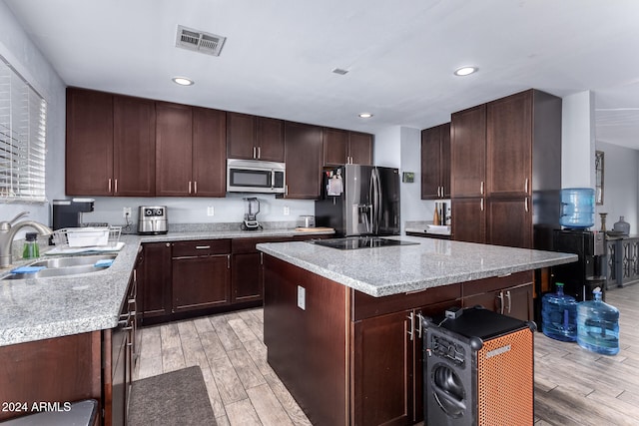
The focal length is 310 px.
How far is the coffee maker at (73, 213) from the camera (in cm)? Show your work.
Edges: (51, 209), (94, 209)
Physical size ≈ 35.8 cm
Apparent size = 94 - 51 = 43 px
Distance = focal length * physical size / apparent size = 310 * 35.8 / 43 = 258.1 cm
